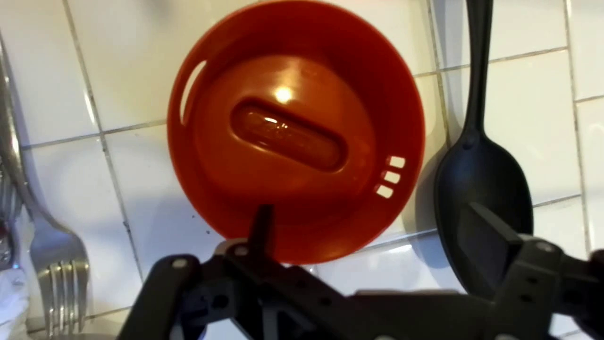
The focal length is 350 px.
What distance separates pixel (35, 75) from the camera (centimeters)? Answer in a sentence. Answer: From the viewpoint of this photo, pixel (35, 75) is 20.4 cm away.
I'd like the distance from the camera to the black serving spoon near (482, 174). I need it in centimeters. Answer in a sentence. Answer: The black serving spoon near (482, 174) sits 23.1 cm from the camera.
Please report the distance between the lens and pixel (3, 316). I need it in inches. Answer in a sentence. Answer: The estimated depth of pixel (3, 316) from the camera is 7.7 in.
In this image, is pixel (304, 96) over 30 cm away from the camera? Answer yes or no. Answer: No
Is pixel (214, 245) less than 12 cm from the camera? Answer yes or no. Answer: No
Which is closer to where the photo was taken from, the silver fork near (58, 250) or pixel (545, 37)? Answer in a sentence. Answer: From the camera's viewpoint, the closer of the silver fork near (58, 250) and pixel (545, 37) is the silver fork near (58, 250).
